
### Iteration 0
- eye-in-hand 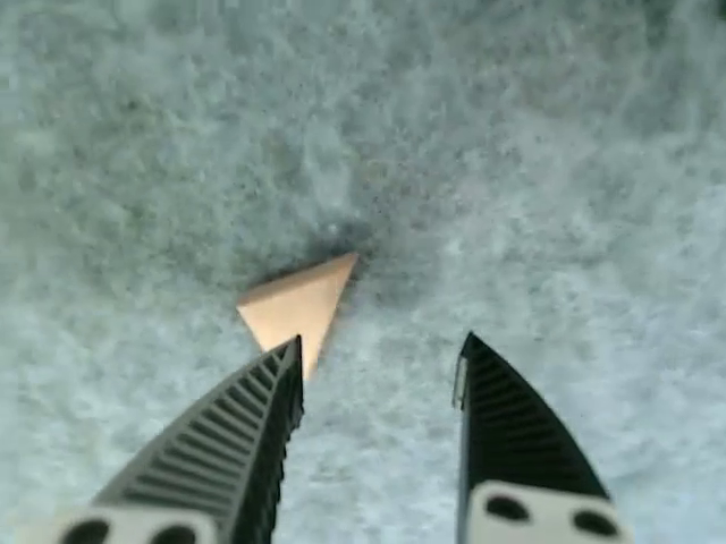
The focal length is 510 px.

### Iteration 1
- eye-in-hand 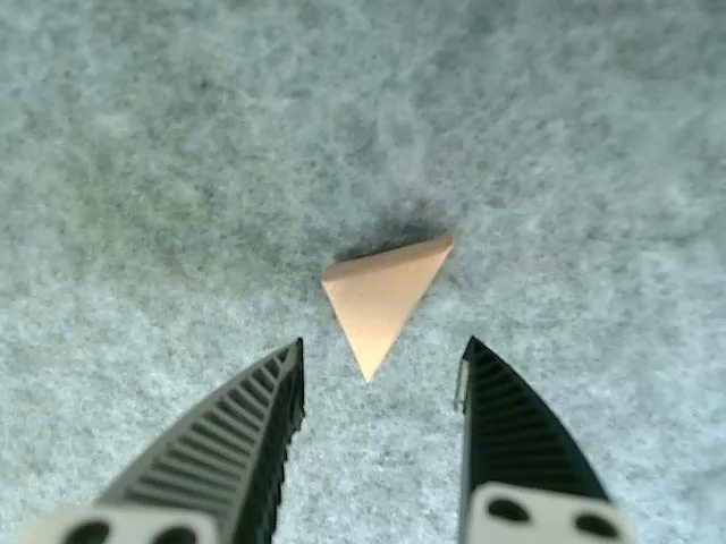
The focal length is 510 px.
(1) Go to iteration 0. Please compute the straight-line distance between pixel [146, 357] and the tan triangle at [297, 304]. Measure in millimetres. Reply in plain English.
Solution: Measured point to point, pixel [146, 357] and the tan triangle at [297, 304] are 56 mm apart.
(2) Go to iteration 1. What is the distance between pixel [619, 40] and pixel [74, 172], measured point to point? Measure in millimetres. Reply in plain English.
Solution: The Euclidean distance from pixel [619, 40] to pixel [74, 172] measures 145 mm.
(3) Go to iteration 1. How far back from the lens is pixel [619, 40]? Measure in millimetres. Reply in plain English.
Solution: The range from the camera to pixel [619, 40] is 116 mm.
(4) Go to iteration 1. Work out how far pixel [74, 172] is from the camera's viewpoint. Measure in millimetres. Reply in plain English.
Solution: The distance between the camera and pixel [74, 172] comes out to 146 mm.
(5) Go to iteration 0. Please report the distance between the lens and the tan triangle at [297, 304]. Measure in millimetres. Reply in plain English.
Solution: The camera sees the tan triangle at [297, 304] at a depth of 139 mm.
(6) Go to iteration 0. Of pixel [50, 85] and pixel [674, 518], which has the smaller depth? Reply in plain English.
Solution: In the comparison between pixel [50, 85] and pixel [674, 518], the closer to the camera is pixel [50, 85].
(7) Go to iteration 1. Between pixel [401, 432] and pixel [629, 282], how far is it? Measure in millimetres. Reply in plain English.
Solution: A string stretched from pixel [629, 282] to pixel [401, 432] would measure 84 mm.
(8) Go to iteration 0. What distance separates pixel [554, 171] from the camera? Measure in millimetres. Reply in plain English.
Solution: Judging by eye, pixel [554, 171] is 133 mm from the camera.
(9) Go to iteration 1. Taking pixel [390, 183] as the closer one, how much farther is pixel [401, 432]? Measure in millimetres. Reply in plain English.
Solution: The additional distance from the camera to pixel [401, 432], beyond pixel [390, 183], is 35 mm.
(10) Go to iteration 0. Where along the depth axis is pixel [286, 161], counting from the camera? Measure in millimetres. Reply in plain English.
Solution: Pixel [286, 161] sits 134 mm from the camera.
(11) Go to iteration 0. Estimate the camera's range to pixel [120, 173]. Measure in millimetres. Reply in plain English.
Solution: From the lens, pixel [120, 173] is about 137 mm away.
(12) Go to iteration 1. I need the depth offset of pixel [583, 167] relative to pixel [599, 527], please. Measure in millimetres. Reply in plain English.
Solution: How much farther pixel [583, 167] is than pixel [599, 527] from the camera: 58 mm.
